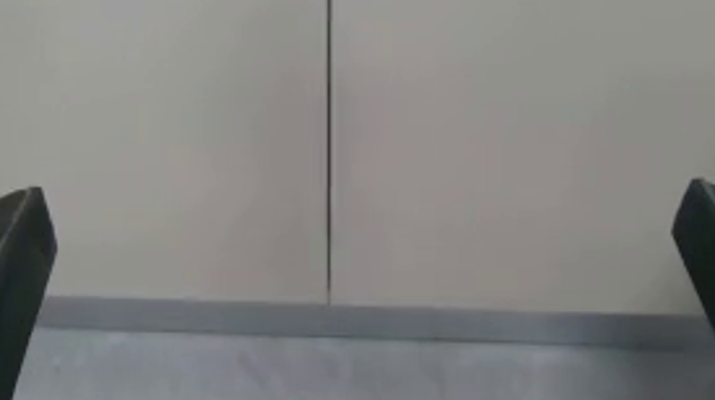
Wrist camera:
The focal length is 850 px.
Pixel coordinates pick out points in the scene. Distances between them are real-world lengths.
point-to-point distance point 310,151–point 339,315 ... 287 mm.
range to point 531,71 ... 698 mm.
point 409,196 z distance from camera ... 786 mm.
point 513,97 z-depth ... 715 mm.
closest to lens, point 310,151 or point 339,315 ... Point 310,151.
